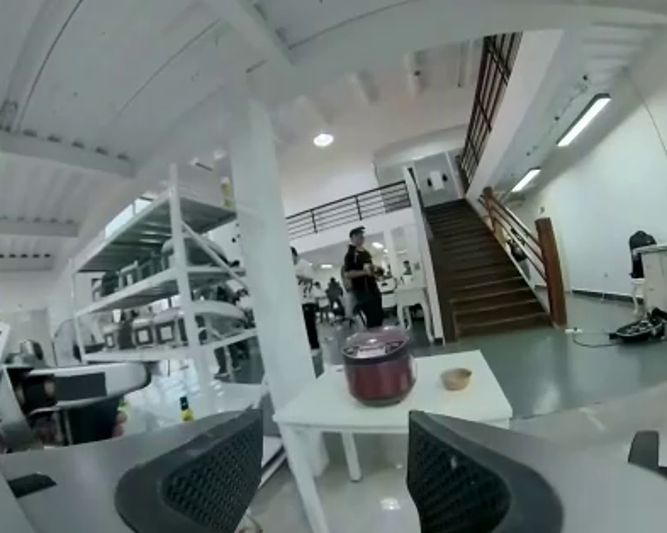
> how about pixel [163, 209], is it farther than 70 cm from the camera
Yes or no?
yes
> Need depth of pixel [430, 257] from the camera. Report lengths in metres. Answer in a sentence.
Relative to the camera, pixel [430, 257] sits at a depth of 3.008 m.
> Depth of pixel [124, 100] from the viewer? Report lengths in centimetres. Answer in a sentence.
The distance from the camera to pixel [124, 100] is 147.9 cm.
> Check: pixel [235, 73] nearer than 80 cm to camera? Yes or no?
no
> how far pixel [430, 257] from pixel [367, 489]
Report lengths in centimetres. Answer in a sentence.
Between pixel [430, 257] and pixel [367, 489], the distance is 251.3 cm.
